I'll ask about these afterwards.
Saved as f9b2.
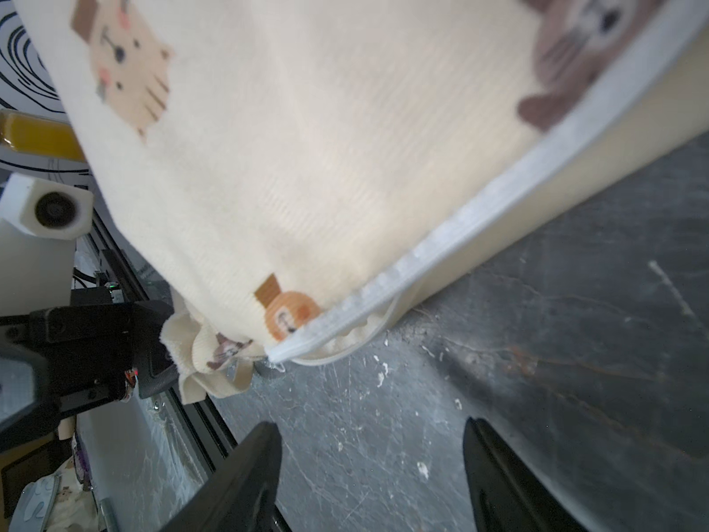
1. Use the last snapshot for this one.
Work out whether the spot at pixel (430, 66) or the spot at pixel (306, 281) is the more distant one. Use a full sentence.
Of the spot at pixel (430, 66) and the spot at pixel (306, 281), the more remote from the camera is the spot at pixel (306, 281).
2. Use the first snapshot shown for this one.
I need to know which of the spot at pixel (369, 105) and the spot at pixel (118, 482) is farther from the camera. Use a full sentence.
Of the spot at pixel (369, 105) and the spot at pixel (118, 482), the one with the larger depth is the spot at pixel (118, 482).
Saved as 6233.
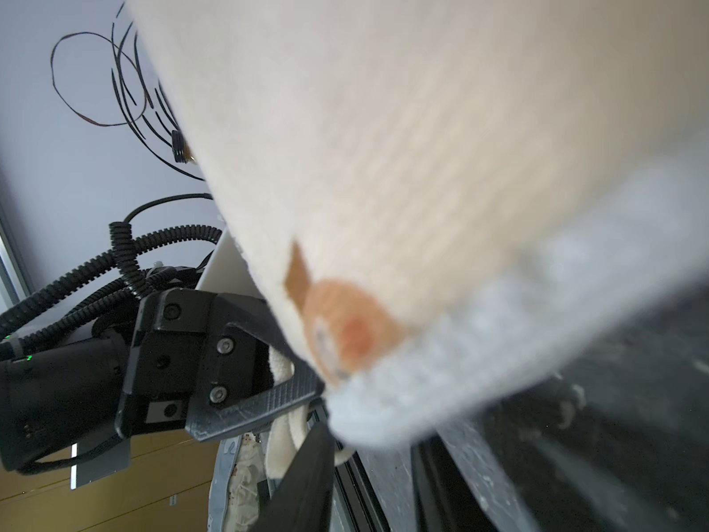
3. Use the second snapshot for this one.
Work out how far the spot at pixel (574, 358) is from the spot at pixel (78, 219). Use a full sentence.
Measured in 3D, the distance from the spot at pixel (574, 358) to the spot at pixel (78, 219) is 29.0 inches.
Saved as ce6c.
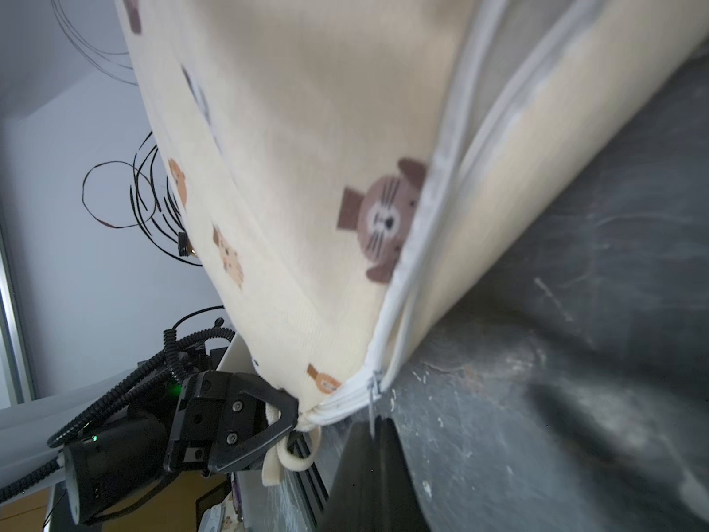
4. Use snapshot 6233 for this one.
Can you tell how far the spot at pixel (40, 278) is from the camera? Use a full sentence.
The distance between the lens and the spot at pixel (40, 278) is 22.5 inches.
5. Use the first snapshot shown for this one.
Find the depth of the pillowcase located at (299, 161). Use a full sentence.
From the lens, the pillowcase located at (299, 161) is about 3.2 inches away.
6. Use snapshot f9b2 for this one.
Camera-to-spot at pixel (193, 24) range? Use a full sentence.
The spot at pixel (193, 24) has a depth from the camera of 3.3 inches.
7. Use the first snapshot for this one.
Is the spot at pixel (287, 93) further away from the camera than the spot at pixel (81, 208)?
no
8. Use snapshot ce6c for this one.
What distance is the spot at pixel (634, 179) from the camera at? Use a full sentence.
The spot at pixel (634, 179) is at a depth of 2.6 inches.
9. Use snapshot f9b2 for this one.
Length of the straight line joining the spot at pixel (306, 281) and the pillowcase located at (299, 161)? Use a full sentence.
The estimated distance from the pillowcase located at (299, 161) to the spot at pixel (306, 281) is 1.3 inches.
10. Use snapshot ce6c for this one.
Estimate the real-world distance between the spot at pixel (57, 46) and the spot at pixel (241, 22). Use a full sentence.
The estimated distance from the spot at pixel (241, 22) to the spot at pixel (57, 46) is 28.8 inches.
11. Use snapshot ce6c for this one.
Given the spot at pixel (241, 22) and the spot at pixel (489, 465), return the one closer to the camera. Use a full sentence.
Looking at the spot at pixel (241, 22) and the spot at pixel (489, 465), the camera sits closer to the spot at pixel (241, 22).
